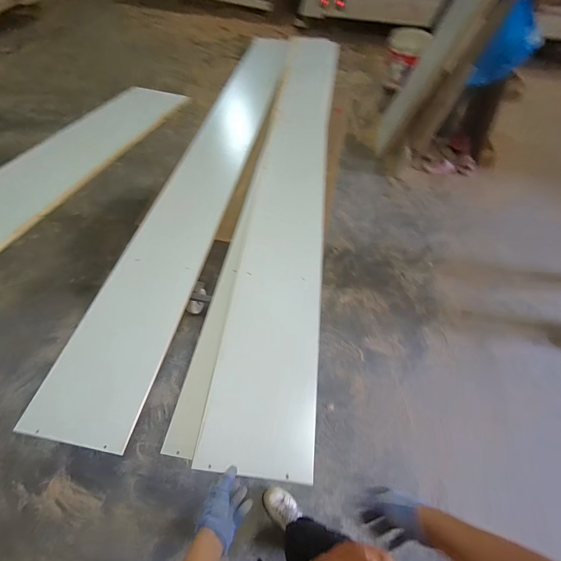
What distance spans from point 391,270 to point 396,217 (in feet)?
1.489

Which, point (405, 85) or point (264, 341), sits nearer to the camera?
point (264, 341)

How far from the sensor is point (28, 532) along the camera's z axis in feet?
3.411

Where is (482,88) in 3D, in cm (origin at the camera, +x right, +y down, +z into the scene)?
(119.5, -113.6, 174.2)

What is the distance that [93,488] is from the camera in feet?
3.645

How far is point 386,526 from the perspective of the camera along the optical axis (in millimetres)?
490

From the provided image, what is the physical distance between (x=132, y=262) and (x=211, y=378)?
411 millimetres

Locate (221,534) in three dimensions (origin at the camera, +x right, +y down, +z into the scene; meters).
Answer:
(-0.092, 0.399, 0.462)

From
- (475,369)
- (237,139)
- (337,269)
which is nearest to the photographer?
(475,369)

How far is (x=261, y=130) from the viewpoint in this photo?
1217 millimetres

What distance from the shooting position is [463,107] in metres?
1.844

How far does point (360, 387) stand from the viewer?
1263mm

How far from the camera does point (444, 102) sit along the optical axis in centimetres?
171.3

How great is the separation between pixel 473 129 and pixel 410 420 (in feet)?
5.746

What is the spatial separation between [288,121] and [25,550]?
73.45 inches

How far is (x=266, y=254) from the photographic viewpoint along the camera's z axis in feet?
2.818

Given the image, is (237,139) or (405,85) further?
(405,85)

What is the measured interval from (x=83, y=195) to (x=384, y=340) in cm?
183.1

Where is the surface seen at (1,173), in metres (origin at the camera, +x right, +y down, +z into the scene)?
(-0.806, -0.308, 0.850)

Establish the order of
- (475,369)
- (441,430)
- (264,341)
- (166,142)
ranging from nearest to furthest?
(264,341)
(441,430)
(475,369)
(166,142)

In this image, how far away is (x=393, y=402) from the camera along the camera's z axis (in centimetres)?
121.9

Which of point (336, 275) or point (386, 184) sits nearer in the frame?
point (336, 275)

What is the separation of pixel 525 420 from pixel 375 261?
901 millimetres
